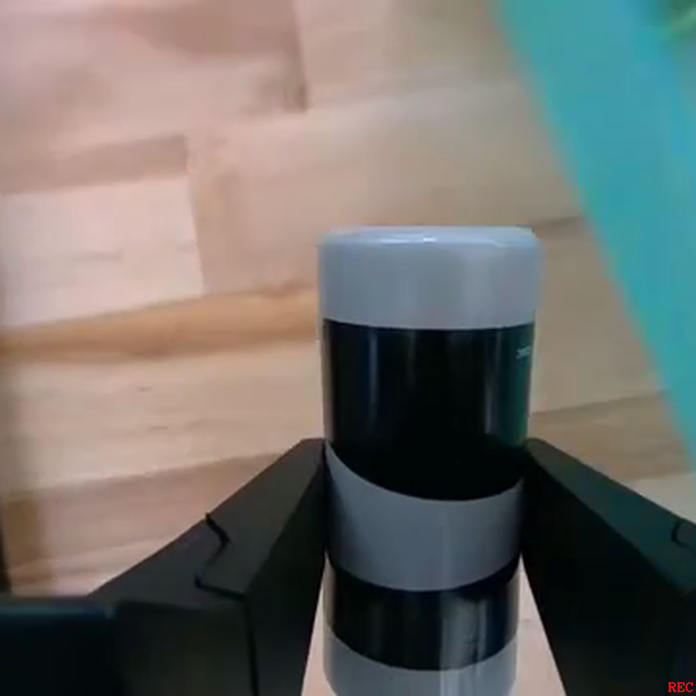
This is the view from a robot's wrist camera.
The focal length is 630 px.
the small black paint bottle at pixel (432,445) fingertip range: 2.6cm
